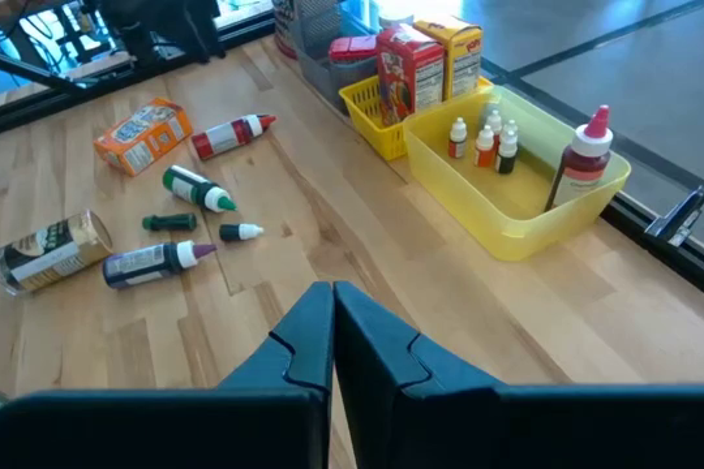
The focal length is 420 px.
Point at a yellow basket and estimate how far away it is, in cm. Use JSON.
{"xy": [499, 219], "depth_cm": 35.4}
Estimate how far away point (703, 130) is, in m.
1.593
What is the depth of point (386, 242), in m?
0.434
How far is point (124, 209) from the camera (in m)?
0.553
